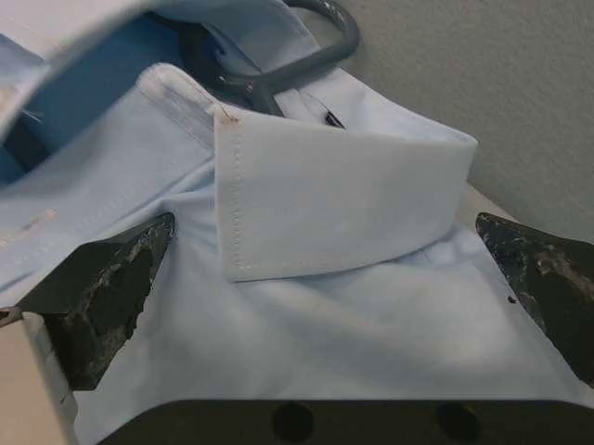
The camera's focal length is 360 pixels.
What's the distance from my viewpoint to the point at (240, 29)?
6.4 inches
Say whether the point at (355, 118) is located less than 12 inches from the camera that shot this.
yes
What's the camera depth reading for the point at (313, 56)?
6.7 inches
Estimate the camera's range to the point at (300, 56).
6.7 inches
What's the camera's distance to the point at (248, 43)?
6.5 inches
What depth does the camera see the point at (246, 44) at?
6.5 inches
depth of the point at (316, 67)
6.7 inches
